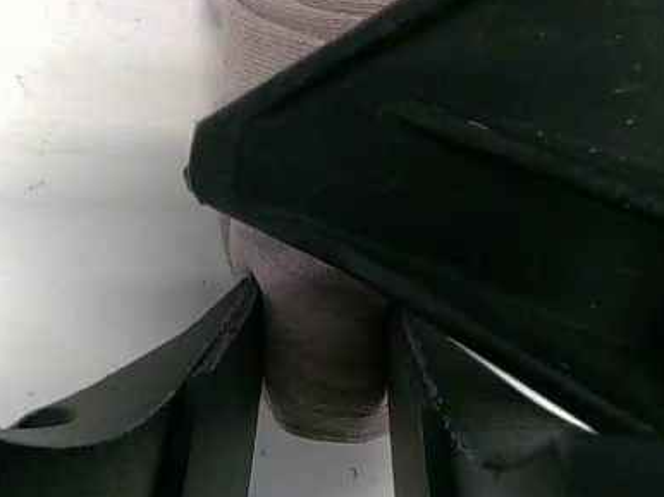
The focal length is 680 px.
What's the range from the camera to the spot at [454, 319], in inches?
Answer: 3.2 inches
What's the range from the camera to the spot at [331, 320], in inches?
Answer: 5.3 inches
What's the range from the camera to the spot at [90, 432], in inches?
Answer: 2.7 inches
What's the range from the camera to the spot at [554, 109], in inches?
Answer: 3.0 inches
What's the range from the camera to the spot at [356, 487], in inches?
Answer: 7.3 inches
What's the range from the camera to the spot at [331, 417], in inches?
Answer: 5.6 inches
